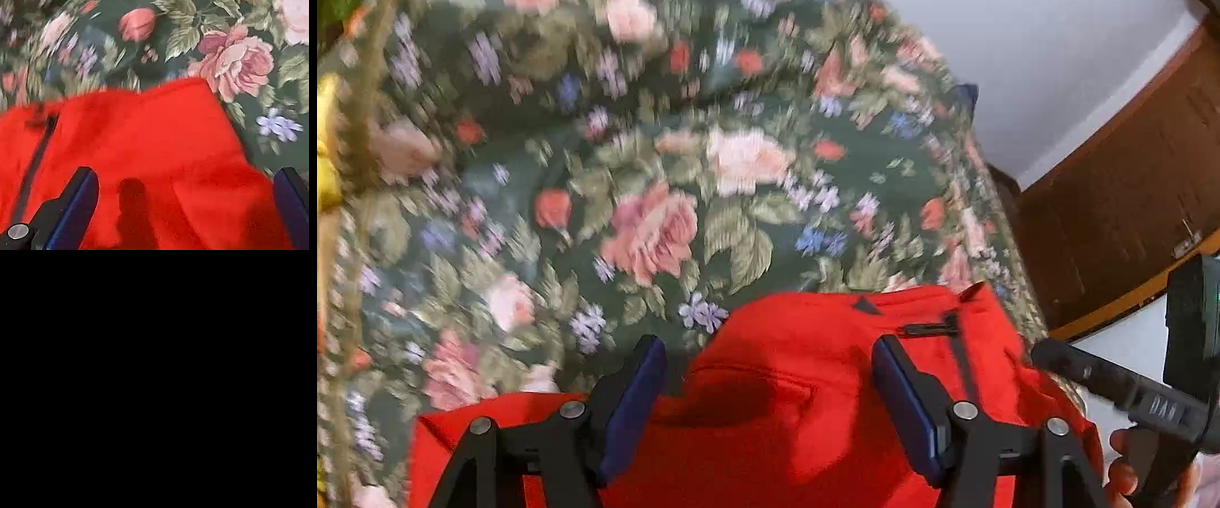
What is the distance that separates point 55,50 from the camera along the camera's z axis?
24.5cm

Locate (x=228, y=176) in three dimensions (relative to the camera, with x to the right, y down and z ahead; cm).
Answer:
(3.5, 2.5, 13.8)

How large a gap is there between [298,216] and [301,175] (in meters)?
0.077

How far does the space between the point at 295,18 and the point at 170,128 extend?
141 millimetres

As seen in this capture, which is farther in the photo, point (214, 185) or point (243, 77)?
point (243, 77)

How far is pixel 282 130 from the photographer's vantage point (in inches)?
6.80

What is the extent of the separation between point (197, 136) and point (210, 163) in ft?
0.053

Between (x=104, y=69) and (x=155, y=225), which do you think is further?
(x=104, y=69)

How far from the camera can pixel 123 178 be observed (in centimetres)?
14.7

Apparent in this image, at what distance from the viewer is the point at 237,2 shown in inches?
8.17

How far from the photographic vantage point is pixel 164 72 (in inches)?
8.26

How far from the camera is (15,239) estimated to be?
2.95 inches

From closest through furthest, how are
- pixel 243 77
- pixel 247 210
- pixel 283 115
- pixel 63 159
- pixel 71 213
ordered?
1. pixel 71 213
2. pixel 247 210
3. pixel 63 159
4. pixel 283 115
5. pixel 243 77

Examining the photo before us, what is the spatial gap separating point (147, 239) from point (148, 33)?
140mm

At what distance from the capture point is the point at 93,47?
218 mm

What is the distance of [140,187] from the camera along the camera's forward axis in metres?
0.142

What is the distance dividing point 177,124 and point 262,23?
116 millimetres

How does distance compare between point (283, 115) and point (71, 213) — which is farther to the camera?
point (283, 115)

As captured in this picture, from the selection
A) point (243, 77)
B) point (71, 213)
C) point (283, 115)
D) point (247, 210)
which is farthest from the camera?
point (243, 77)

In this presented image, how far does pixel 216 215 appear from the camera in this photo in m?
0.125

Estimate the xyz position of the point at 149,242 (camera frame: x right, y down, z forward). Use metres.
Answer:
(-0.003, 0.053, 0.126)

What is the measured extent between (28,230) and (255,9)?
0.212 m

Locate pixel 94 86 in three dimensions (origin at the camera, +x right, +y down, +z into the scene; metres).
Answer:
(-0.044, -0.027, 0.209)
